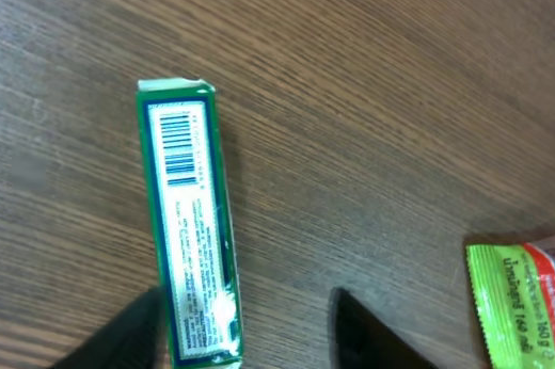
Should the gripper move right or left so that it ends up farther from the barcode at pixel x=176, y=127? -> right
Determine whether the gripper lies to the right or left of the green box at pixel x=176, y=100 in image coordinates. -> right
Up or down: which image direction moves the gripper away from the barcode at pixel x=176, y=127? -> down
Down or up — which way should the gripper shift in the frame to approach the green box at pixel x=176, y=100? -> up
